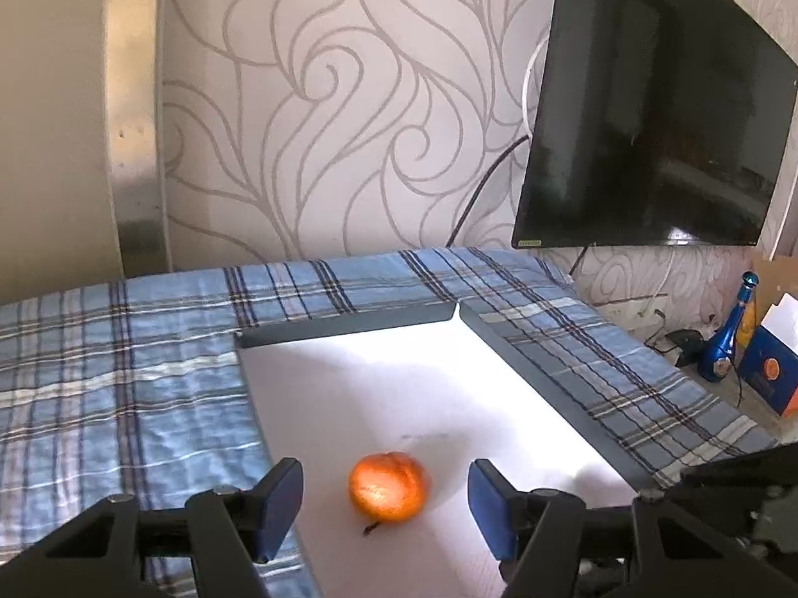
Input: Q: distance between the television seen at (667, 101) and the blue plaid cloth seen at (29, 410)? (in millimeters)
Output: 894 mm
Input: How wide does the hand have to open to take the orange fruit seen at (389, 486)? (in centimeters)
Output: I'd put it at 3.9 cm.
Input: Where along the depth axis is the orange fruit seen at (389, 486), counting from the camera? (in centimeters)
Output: About 21.8 cm from the camera.
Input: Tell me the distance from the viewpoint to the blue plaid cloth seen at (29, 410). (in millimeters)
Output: Depth: 267 mm.
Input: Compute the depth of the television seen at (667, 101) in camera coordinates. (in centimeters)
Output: The depth is 59.0 cm.
